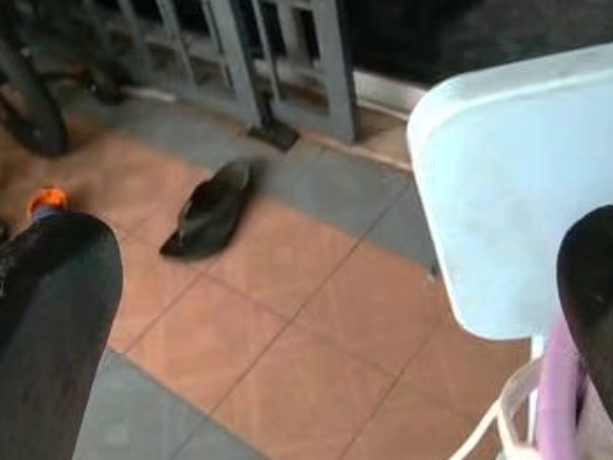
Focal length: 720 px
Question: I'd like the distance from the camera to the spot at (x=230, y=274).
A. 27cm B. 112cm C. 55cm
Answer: B

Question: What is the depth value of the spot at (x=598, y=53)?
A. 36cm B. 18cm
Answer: A

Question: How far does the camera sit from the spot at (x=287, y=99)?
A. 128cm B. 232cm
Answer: A

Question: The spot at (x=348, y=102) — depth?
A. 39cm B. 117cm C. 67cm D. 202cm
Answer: B

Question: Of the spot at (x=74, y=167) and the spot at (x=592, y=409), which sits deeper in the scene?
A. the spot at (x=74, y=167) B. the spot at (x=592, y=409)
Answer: A

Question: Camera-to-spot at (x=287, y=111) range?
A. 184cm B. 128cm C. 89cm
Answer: B

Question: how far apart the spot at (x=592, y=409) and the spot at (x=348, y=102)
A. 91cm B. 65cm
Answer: A

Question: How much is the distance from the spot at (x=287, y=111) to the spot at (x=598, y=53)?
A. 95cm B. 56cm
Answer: A

